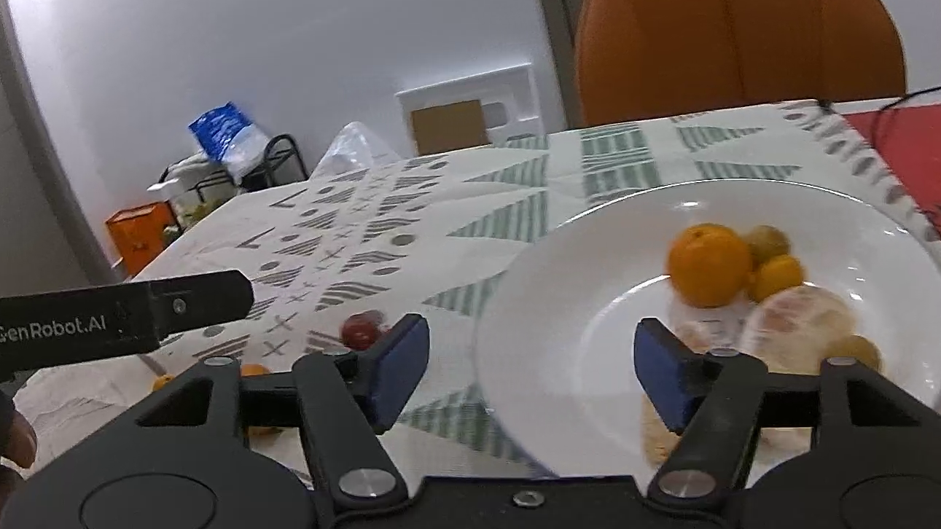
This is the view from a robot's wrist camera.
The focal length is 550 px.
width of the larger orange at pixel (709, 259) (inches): 1.6
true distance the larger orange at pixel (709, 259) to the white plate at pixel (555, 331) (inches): 3.2
